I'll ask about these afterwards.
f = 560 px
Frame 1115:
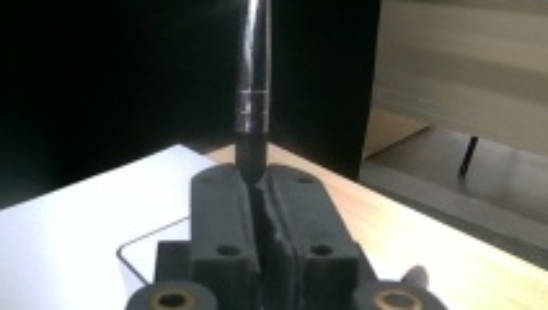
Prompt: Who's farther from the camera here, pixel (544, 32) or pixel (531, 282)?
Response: pixel (544, 32)

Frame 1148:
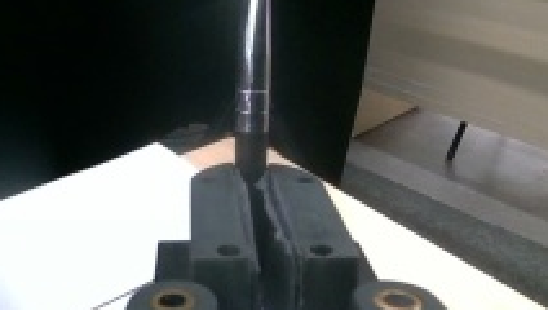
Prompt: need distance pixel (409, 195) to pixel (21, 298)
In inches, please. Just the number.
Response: 57.9

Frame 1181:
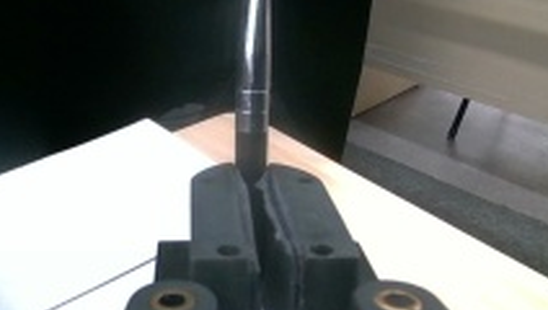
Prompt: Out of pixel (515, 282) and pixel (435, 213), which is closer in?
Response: pixel (515, 282)

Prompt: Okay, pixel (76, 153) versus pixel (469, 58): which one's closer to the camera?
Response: pixel (76, 153)

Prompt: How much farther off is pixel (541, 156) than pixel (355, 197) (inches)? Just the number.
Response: 51.6

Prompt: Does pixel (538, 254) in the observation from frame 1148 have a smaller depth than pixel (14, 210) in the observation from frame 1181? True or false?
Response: false

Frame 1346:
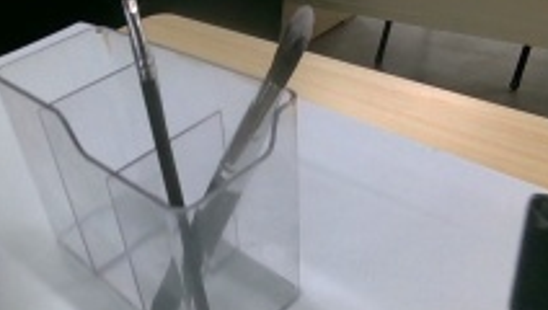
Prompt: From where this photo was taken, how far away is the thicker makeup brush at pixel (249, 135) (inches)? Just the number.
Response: 7.8

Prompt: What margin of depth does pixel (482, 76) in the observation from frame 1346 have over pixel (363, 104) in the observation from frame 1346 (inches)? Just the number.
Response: 55.0

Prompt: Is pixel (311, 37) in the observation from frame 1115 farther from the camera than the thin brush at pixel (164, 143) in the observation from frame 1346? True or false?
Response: true

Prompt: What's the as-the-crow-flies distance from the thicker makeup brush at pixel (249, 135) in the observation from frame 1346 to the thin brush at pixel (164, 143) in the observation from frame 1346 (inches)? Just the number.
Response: 1.3

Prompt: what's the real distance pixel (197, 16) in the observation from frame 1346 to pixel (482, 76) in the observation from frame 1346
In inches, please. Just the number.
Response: 40.6

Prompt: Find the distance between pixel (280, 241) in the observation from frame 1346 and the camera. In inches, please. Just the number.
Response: 8.7

